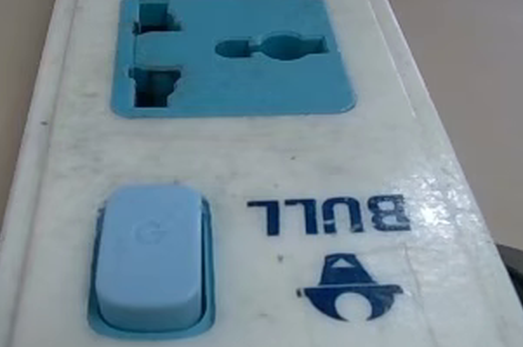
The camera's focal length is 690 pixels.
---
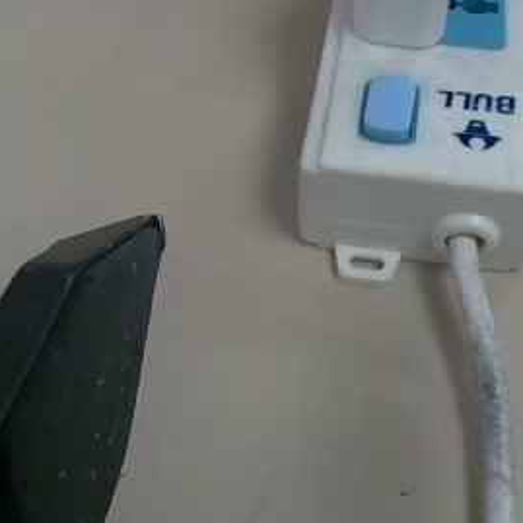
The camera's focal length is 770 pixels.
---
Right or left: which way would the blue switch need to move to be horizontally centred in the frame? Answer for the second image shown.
left
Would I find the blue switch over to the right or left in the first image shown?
left
